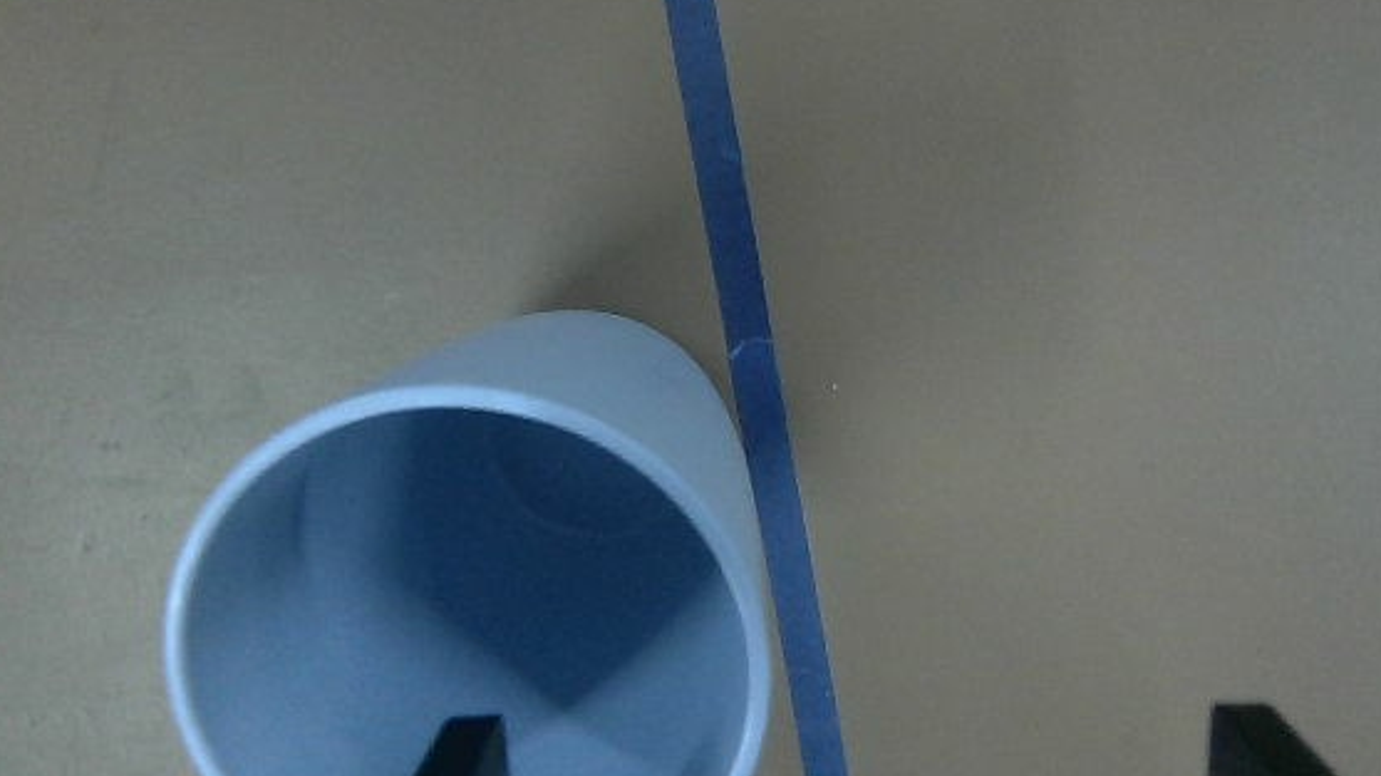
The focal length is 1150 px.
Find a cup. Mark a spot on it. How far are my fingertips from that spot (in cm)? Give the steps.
Where the fingertips would meet: at (851, 735), depth ≈ 16.0 cm
Cup: at (509, 531), depth ≈ 24.6 cm
Ahead = object depth − fingertip depth = 24.6 − 16.0 = 8.6 cm
Right of the fingertips ≈ -6.6 cm
Down from the fingertips ≈ -1.2 cm
Distance = √(ahead² + right² + down²) = √(8.6² + (-6.6)² + (-1.2)²) = 10.9 cm
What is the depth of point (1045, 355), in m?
0.25
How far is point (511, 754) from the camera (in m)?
0.19
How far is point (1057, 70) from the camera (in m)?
0.23
